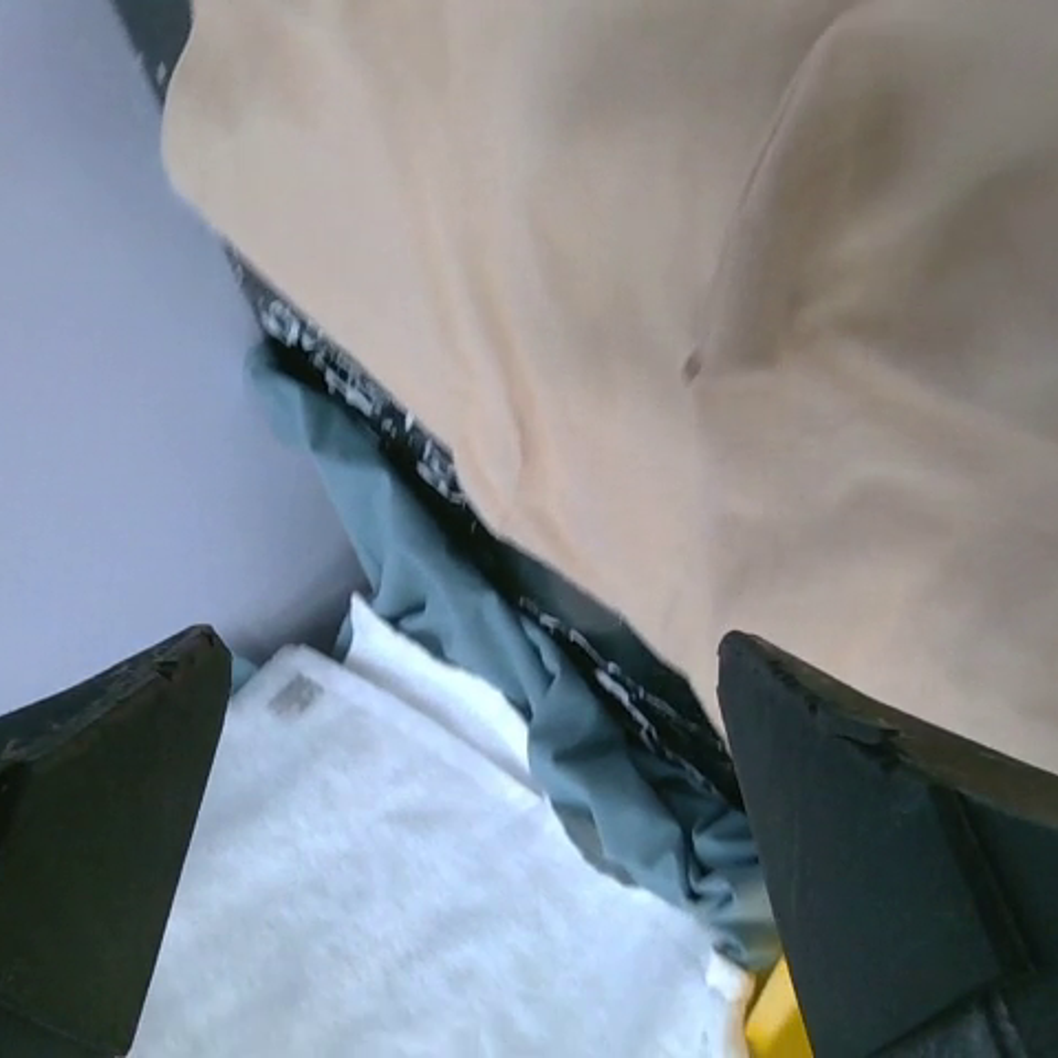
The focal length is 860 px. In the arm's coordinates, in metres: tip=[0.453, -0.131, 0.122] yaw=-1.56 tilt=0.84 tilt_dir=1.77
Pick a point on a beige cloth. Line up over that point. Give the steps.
Beige cloth: pixel (776, 303)
Going straight down, the gripper lands at: (821, 366)
Gap right in the picture ≈ -0.015 m
Gap up in the picture ≈ 0.008 m
Picture right, in the arm's axes = (cos(yaw), sin(yaw)) = (cos(-1.56), sin(-1.56)) = (0.011, -1.000)
Picture up, in the arm's axes = (-sin(yaw), cos(yaw)) = (1.000, 0.011)
Move = gap right × picture right + gap up × picture up = -0.015 × (0.011, -1.000) + 0.008 × (1.000, 0.011) = (0.008, 0.015) m
Goal = tip + move = (0.453, -0.131) + (0.008, 0.015) = (0.461, -0.116) m
Length of the move = √(0.008² + 0.015²) = 0.017 m
Lined up to begin with (within 0.02 m)? 0.017 < 0.02, so yes
